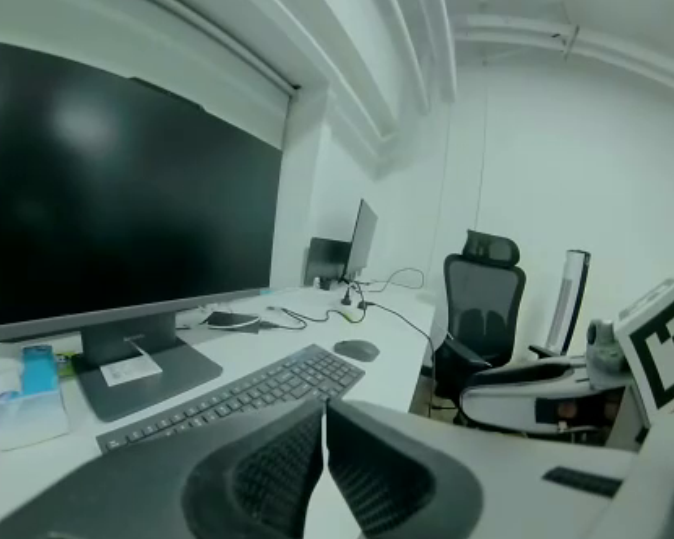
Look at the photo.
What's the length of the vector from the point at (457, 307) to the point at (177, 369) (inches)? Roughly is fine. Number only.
50
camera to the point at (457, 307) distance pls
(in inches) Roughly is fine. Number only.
49
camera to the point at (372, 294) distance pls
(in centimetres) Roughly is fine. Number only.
132
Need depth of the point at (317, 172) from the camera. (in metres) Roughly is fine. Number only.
1.14
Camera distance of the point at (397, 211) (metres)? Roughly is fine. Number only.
2.01
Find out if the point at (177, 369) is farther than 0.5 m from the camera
no
